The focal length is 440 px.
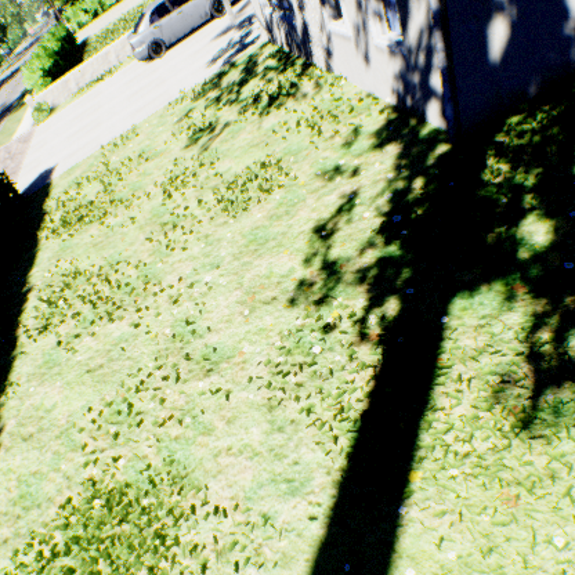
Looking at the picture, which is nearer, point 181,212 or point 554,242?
point 554,242

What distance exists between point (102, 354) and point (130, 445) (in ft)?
6.66

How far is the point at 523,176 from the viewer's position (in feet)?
18.5

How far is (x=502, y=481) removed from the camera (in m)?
3.32

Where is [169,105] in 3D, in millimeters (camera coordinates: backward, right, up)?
(-14392, -3760, 5548)

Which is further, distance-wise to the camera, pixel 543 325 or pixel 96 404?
pixel 96 404

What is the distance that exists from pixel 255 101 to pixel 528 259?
8.39 m

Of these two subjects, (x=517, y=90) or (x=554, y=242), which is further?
(x=517, y=90)

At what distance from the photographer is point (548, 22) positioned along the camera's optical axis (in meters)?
6.21

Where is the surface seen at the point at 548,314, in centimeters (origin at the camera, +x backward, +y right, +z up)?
(-424, 233, -28)

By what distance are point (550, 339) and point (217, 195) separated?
627 cm

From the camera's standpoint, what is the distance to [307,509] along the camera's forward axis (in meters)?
3.69

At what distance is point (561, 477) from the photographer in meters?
3.23

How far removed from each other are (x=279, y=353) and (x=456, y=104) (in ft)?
13.5

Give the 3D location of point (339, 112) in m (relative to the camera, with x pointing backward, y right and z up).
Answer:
(-8.92, 0.90, 3.19)

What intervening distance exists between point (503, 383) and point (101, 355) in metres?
5.42

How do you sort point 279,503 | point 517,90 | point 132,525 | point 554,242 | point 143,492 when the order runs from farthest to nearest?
point 517,90
point 554,242
point 143,492
point 132,525
point 279,503

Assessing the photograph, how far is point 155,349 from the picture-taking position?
6131 millimetres

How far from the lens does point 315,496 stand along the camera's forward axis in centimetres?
374

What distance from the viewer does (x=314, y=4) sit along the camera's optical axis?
9.49 meters

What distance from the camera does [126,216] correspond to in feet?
32.4

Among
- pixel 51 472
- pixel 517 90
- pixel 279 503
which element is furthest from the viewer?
pixel 517 90

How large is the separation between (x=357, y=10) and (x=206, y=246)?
4434 mm
